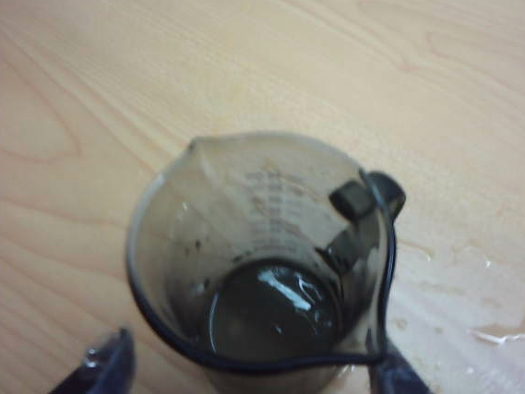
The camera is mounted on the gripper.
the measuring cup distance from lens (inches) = 6
